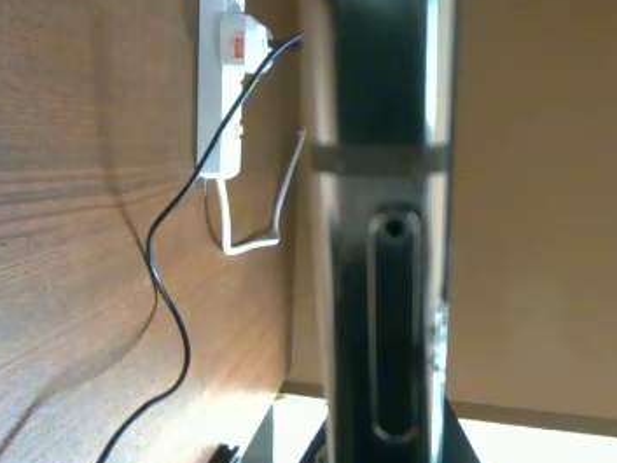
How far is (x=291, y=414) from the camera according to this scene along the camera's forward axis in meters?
1.024

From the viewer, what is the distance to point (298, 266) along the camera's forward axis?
3.252ft

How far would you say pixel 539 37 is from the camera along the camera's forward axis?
810 millimetres

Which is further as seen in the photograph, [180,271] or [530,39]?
[530,39]

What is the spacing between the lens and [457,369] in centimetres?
93.7

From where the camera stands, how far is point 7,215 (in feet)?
1.078

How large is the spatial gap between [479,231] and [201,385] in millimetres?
490

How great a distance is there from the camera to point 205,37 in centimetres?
54.1

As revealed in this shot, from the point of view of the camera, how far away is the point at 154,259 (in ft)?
1.621

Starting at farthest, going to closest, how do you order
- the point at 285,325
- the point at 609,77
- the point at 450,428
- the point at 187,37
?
the point at 285,325 > the point at 609,77 > the point at 187,37 > the point at 450,428

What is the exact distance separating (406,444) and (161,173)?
18.11 inches

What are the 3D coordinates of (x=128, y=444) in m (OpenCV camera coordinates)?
(-0.137, 0.166, 0.473)

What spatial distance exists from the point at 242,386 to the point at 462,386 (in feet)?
1.312

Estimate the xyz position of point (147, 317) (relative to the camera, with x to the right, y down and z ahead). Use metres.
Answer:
(-0.127, 0.069, 0.488)

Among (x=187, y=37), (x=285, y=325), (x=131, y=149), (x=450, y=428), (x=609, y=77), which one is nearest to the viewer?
(x=450, y=428)

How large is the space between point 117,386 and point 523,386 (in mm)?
697

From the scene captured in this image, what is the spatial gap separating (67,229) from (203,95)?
22.0 centimetres

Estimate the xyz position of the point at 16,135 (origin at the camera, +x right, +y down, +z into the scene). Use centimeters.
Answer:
(-15.3, -5.2, 32.9)

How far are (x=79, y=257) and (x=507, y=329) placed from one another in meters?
0.709

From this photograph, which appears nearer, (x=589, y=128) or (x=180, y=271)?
(x=180, y=271)

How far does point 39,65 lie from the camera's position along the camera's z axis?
34.3 centimetres

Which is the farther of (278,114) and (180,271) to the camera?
(278,114)

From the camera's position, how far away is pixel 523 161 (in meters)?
0.843
